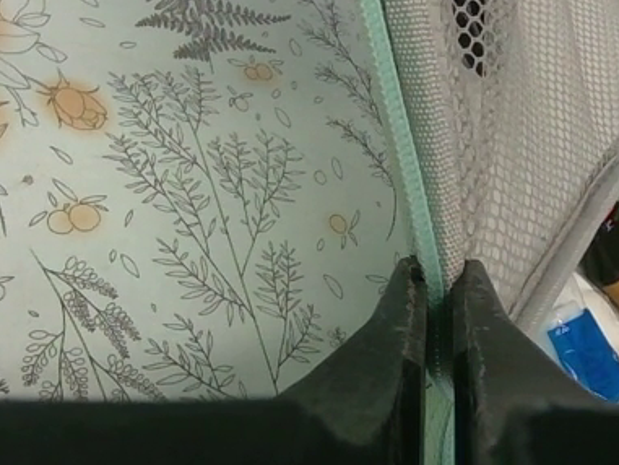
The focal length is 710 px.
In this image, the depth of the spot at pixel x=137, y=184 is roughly 26 centimeters.
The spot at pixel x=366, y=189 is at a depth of 31 centimeters.
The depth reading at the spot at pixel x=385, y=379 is 8 centimeters.
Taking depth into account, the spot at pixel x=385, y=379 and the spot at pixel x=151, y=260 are 18 centimeters apart.
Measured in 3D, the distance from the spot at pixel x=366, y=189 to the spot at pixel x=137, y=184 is 10 centimeters.
